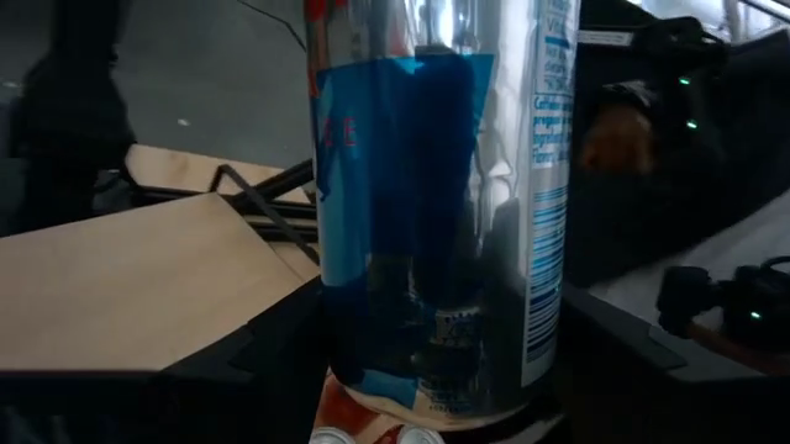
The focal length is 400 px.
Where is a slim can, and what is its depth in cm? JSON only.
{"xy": [440, 75], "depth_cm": 6.7}
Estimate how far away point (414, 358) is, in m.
0.076
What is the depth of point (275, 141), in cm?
227.9
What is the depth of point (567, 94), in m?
0.076
